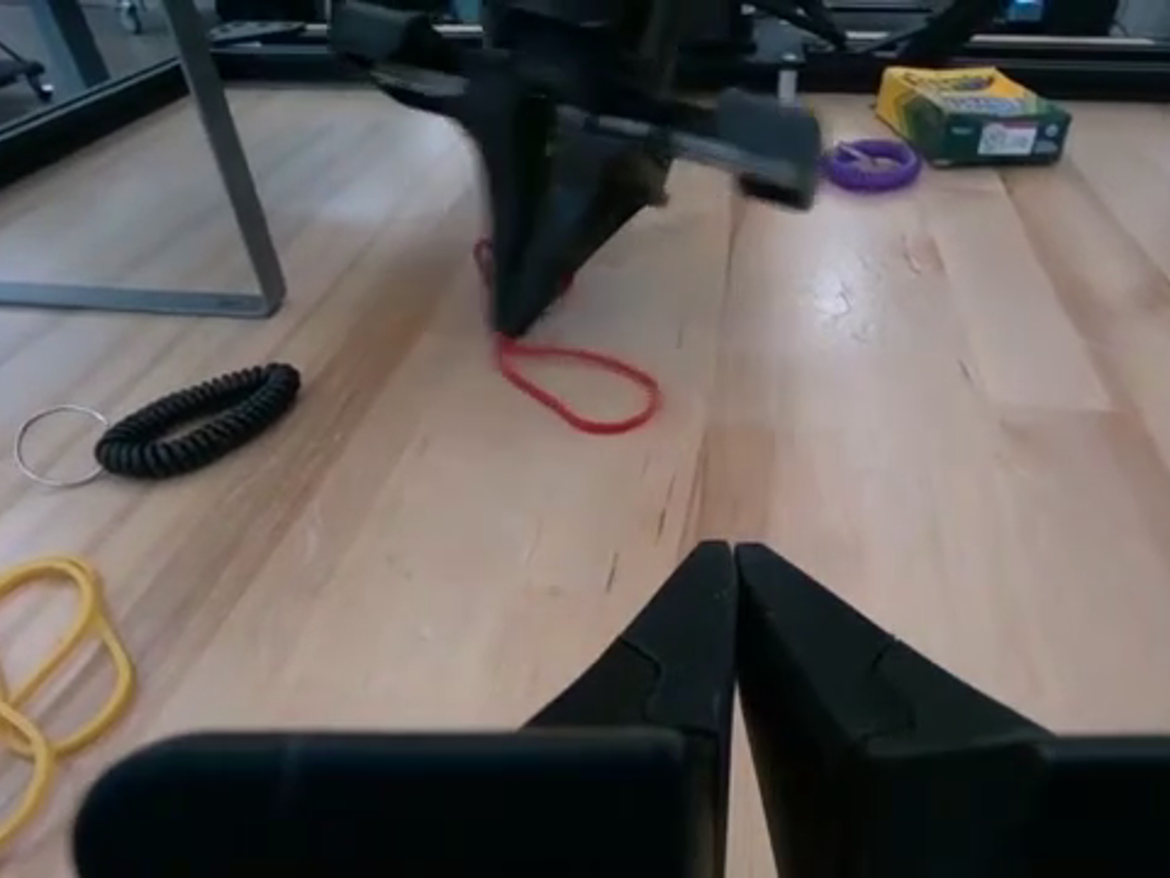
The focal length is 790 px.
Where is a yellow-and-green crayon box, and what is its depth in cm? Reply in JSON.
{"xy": [968, 118], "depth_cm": 41.3}
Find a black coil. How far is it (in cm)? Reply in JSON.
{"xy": [237, 401], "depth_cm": 26.0}
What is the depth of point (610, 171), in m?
0.270
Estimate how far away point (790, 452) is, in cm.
24.1
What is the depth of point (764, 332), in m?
0.295
